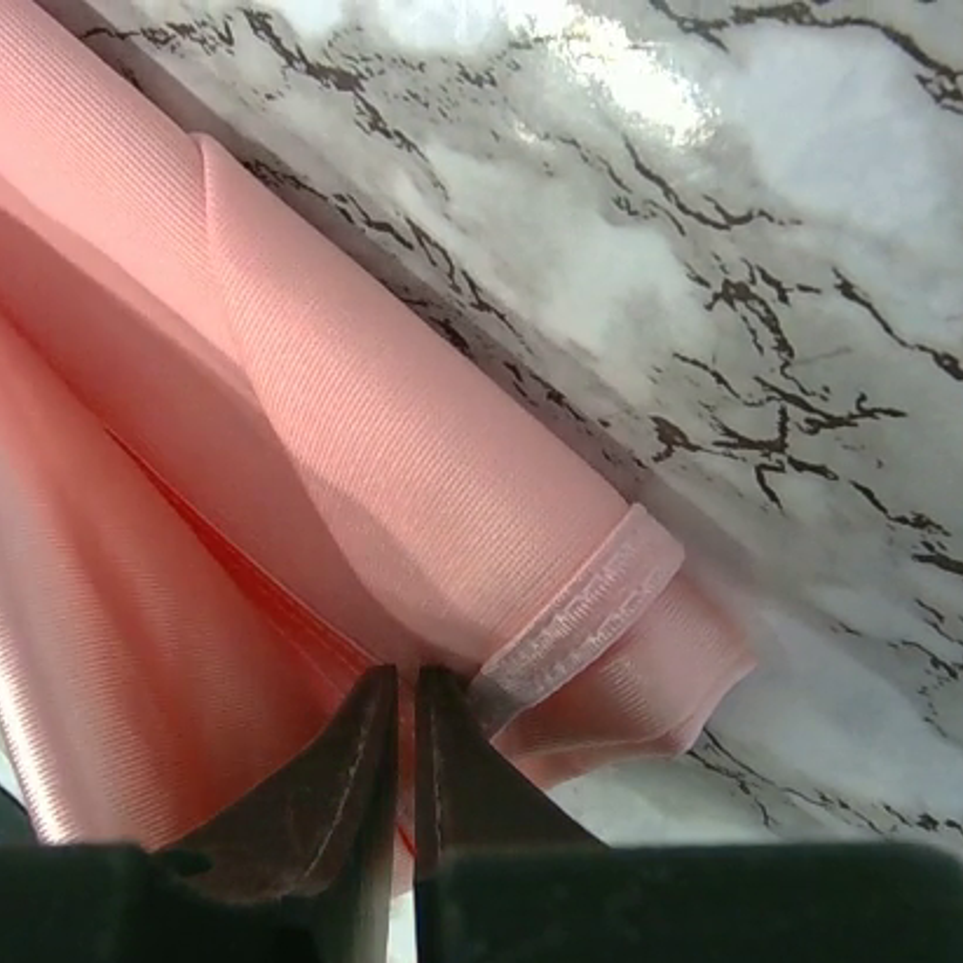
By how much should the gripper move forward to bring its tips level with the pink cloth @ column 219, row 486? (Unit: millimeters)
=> 14mm
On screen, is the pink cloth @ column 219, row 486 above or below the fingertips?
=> above
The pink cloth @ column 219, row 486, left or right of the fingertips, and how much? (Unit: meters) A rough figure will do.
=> left 0.03m
